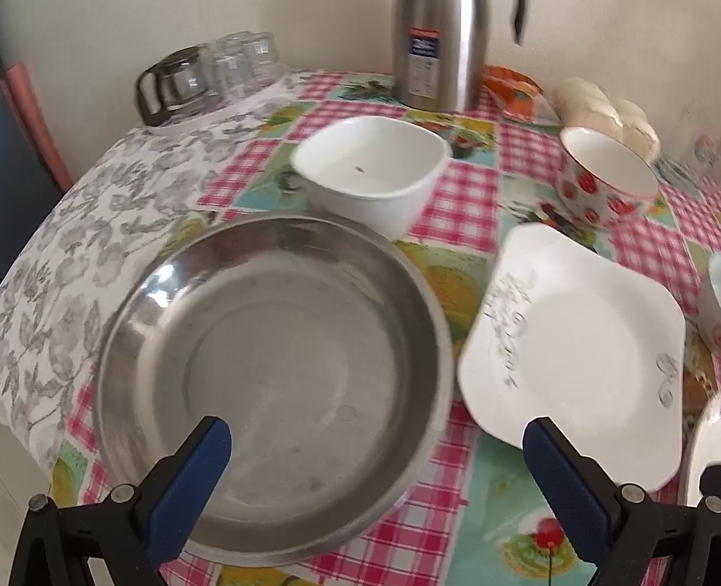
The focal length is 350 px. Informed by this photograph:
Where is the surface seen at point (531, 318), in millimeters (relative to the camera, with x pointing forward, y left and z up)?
(218, -118, -16)

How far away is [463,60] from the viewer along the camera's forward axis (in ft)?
1.14

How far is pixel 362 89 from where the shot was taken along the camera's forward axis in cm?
46.1

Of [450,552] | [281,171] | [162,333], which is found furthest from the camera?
[281,171]

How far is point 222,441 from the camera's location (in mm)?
97

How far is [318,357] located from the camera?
21.8cm

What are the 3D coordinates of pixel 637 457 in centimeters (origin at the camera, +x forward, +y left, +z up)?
(14.1, -16.9, -9.6)

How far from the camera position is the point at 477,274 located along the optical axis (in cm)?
25.1

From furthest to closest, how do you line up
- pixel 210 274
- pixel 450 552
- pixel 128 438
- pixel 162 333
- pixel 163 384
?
pixel 210 274 > pixel 162 333 > pixel 163 384 > pixel 128 438 > pixel 450 552

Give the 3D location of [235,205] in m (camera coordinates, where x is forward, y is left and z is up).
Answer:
(0.313, 0.120, 0.086)

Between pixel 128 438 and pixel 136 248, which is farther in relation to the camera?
pixel 136 248

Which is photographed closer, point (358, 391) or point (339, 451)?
point (339, 451)

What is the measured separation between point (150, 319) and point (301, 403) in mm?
134

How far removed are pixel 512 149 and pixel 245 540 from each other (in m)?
0.43

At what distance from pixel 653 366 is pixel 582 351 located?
6.5 centimetres

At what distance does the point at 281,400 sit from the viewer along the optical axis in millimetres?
202

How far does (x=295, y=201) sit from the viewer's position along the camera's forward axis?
1.016 feet

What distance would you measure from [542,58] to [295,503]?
65.1 cm

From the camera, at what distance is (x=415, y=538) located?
14.9 cm

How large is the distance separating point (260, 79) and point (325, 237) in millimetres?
399

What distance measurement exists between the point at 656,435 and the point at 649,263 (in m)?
0.18

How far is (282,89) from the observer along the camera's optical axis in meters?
0.49

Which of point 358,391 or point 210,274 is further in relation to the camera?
point 210,274
